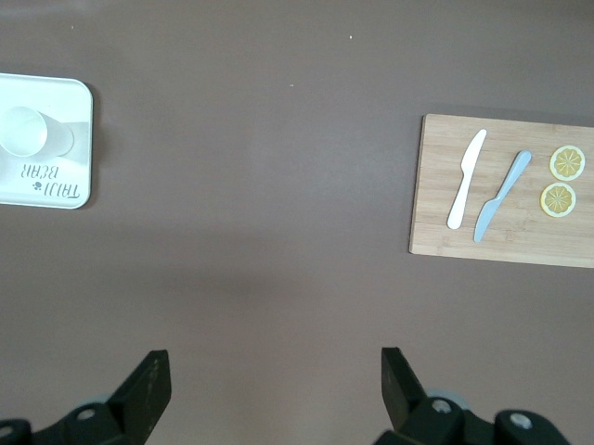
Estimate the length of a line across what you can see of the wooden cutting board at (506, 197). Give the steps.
Actual size ≈ 23.6 cm
Edge pixels: (501, 260), (513, 121)
Size in the image = √((513 - 501)² + (260 - 121)²) = 140 px
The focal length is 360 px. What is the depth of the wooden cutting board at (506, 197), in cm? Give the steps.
Depth = focal length · actual size / size in the image = 360 · 23.6 / 140 = 60.7 cm
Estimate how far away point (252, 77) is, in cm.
60.6
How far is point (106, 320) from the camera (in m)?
0.646
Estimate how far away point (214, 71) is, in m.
0.606
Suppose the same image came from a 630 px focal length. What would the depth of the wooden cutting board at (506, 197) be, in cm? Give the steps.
Depth = focal length · actual size / size in the image = 630 · 23.6 / 140 = 106.2 cm
